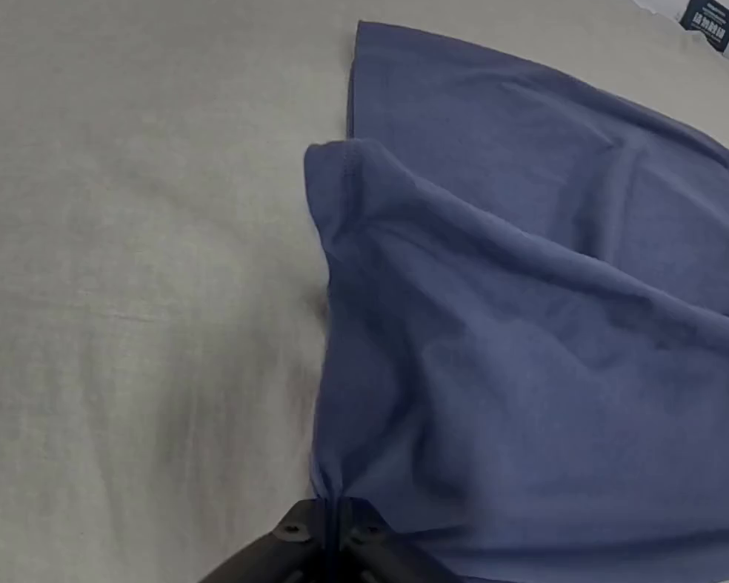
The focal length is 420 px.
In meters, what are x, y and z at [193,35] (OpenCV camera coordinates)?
(-0.124, -0.196, 0.264)

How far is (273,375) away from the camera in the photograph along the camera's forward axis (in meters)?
0.147

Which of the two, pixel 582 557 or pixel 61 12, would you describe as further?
pixel 61 12

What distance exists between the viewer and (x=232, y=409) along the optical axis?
139 millimetres

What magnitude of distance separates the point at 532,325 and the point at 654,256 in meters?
0.106

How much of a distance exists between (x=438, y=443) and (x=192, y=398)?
9.1 cm

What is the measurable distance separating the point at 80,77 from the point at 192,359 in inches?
9.49

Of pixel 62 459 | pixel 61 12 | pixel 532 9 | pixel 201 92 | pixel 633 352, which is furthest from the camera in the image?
pixel 532 9

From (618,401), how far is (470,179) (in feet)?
0.429

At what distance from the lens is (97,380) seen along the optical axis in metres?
0.135

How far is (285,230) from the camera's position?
7.05 inches

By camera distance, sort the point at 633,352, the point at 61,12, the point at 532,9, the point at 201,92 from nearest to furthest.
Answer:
the point at 633,352, the point at 201,92, the point at 61,12, the point at 532,9

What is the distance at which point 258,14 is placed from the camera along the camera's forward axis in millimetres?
290

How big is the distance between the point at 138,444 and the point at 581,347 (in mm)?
189

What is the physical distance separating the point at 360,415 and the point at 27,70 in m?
0.359

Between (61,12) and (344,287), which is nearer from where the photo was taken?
(344,287)

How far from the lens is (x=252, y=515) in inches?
4.79

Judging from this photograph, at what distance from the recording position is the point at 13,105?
0.211 m

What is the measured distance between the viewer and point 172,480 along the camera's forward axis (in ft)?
0.403

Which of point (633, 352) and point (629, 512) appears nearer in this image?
point (629, 512)

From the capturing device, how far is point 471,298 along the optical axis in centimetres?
18.0

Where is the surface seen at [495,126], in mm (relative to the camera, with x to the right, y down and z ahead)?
(80, -101, 238)

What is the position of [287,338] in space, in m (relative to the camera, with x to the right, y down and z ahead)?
(-0.029, 0.018, 0.155)
